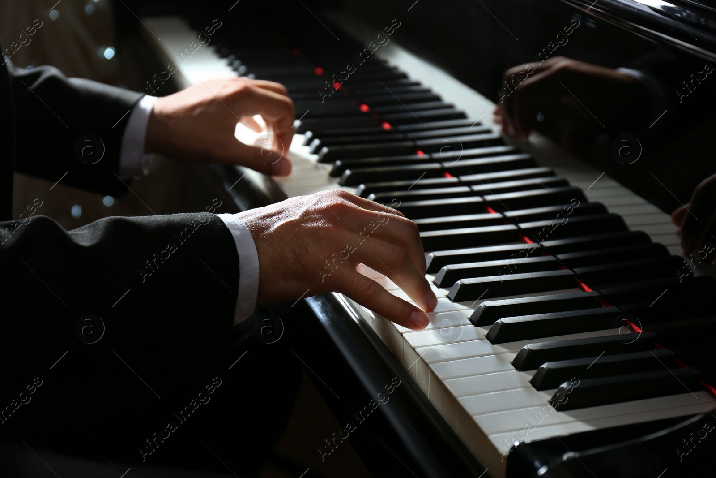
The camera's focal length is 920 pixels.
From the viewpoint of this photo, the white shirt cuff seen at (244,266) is 67.6 cm away.
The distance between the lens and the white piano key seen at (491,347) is 62.4 cm.
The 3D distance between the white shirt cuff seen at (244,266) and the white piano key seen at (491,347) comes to 18.9 cm.
